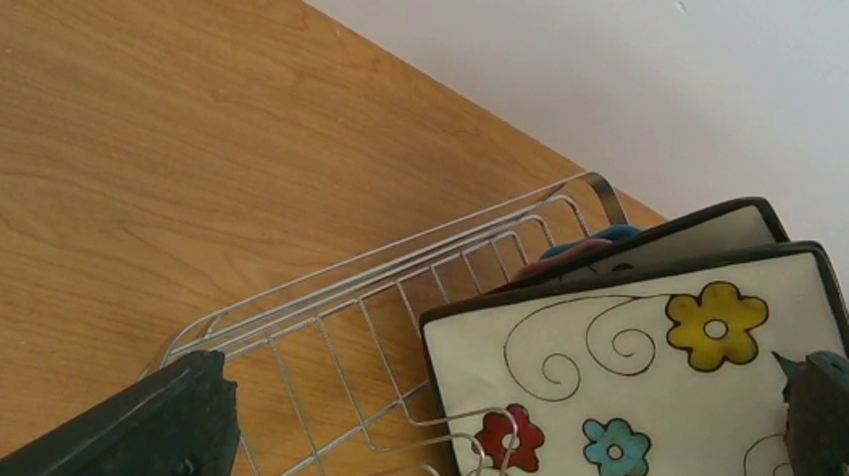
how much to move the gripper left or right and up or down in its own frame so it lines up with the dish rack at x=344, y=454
92 mm left, 224 mm down
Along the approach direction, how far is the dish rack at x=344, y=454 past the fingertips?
177 mm
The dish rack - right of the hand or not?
no
